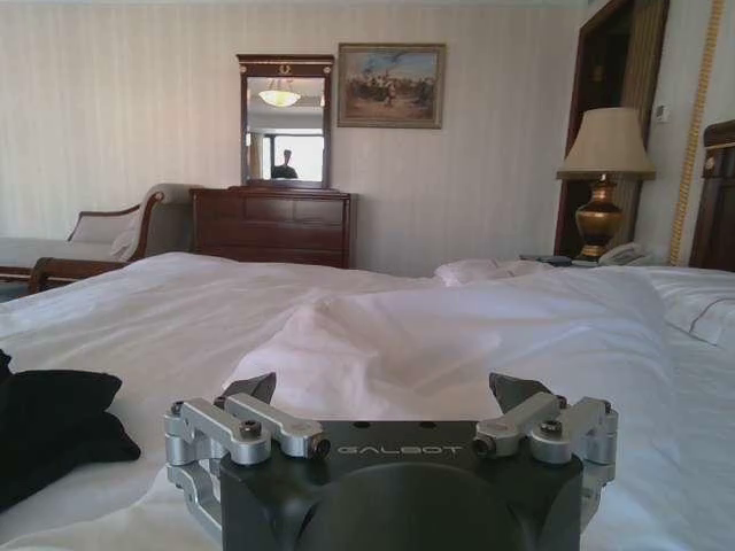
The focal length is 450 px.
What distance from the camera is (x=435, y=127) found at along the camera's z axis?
3321 mm

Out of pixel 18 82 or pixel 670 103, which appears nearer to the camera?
pixel 670 103

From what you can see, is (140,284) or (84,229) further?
(84,229)

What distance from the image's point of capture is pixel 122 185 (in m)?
3.624

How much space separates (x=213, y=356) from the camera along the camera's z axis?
73.3 centimetres

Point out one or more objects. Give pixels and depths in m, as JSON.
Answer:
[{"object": "black fabric", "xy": [52, 426], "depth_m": 0.453}]

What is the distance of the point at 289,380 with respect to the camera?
0.933ft

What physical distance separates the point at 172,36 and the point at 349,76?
1.383 metres

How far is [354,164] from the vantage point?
3431mm

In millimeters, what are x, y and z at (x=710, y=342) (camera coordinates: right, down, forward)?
(813, 150, 1040)

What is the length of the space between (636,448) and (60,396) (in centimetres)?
56.7

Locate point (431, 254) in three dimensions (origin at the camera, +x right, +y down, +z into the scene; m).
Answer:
(0.537, -0.190, 3.497)

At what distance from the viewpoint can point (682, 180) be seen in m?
1.845

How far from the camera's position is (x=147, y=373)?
2.176 ft

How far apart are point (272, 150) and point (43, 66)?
194.1 centimetres

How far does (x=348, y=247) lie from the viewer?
3.093 m

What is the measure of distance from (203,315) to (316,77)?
2.826 m

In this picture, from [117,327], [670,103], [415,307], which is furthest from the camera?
[670,103]
